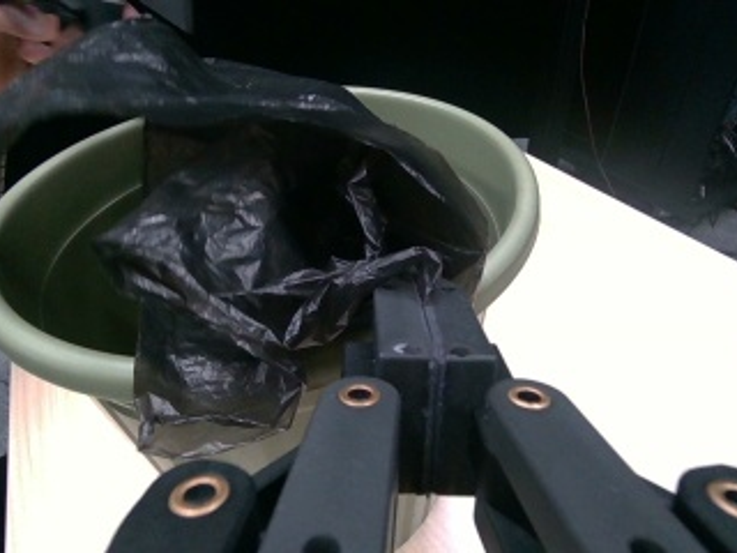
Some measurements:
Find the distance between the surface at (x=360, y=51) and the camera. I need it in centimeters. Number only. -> 128.1
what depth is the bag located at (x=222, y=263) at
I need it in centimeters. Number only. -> 10.0
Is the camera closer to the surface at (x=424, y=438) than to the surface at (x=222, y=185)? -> yes
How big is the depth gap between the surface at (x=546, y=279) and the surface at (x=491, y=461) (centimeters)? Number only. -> 38.1
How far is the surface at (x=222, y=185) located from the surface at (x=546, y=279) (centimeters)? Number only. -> 39.0
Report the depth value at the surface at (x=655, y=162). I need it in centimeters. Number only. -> 155.1
